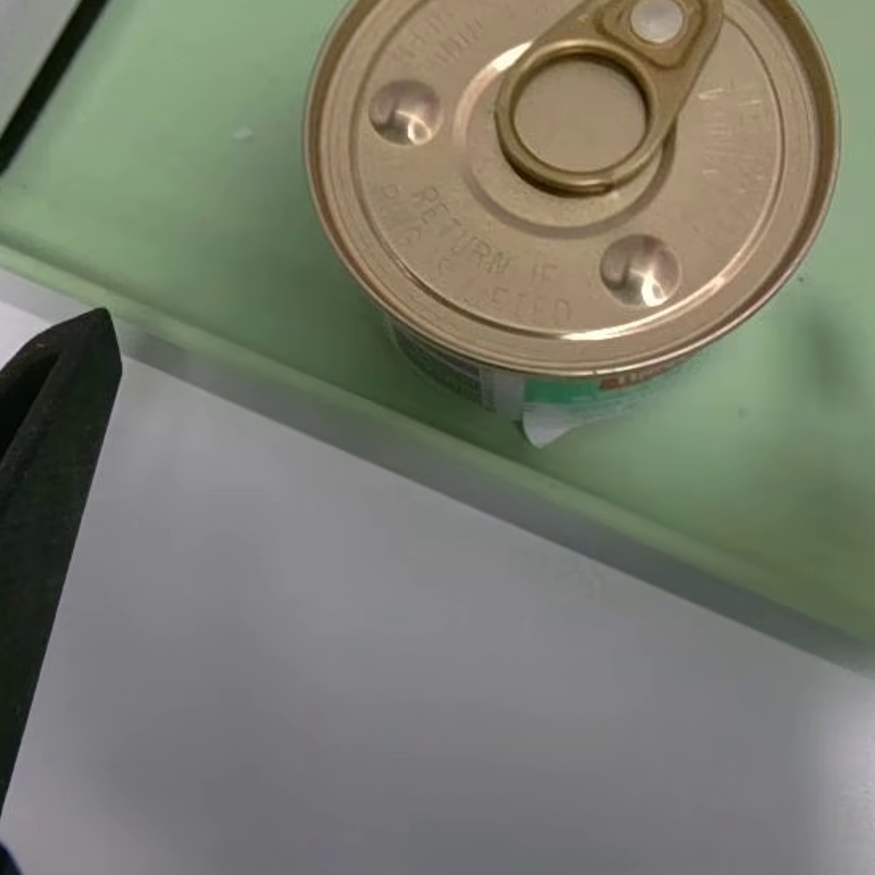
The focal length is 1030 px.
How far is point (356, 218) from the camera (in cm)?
12.2
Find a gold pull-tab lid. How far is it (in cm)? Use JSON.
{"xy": [643, 24], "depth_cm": 12.3}
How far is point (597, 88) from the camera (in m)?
0.123
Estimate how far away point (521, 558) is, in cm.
15.2
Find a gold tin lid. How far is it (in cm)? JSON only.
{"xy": [574, 123], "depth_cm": 12.2}
